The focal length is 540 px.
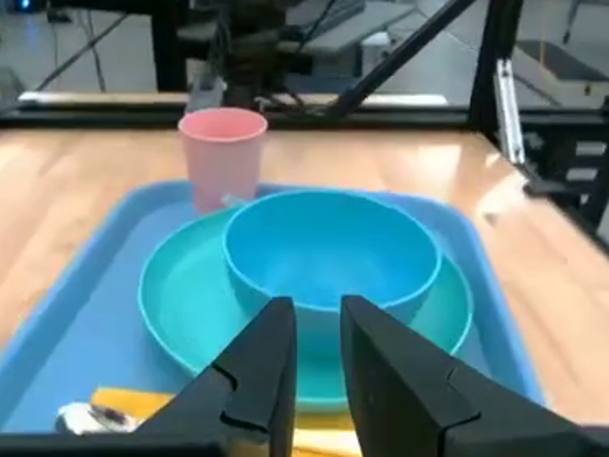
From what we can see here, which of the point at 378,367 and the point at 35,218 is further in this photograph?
the point at 35,218

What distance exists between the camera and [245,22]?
675 millimetres

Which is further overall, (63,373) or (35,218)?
(35,218)

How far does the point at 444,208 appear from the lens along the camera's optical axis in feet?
1.802

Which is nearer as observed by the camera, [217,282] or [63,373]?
[63,373]

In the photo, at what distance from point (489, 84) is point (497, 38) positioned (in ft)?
0.213

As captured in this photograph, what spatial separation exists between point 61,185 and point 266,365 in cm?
62.4

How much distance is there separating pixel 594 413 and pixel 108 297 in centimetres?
37.6

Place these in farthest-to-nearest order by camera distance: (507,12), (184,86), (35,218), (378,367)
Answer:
(184,86), (507,12), (35,218), (378,367)

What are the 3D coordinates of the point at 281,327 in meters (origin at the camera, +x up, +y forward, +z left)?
(-0.017, 0.090, 0.004)

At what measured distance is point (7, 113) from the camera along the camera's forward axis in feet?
2.554

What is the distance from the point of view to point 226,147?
1.557 ft

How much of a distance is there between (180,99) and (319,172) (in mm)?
352

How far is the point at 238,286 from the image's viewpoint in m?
0.348

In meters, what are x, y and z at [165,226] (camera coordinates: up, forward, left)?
(0.002, 0.548, 0.145)

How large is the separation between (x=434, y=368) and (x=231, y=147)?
419 mm

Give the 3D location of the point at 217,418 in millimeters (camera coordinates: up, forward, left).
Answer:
(-22, 60, 10)

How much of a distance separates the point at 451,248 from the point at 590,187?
1.616 feet

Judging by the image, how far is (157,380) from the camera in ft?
1.220

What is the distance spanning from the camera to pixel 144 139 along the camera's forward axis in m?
0.755

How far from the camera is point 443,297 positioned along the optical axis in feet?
1.427

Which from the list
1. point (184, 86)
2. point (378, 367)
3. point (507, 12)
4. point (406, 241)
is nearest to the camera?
point (378, 367)

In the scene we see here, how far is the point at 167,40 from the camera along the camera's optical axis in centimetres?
116.0
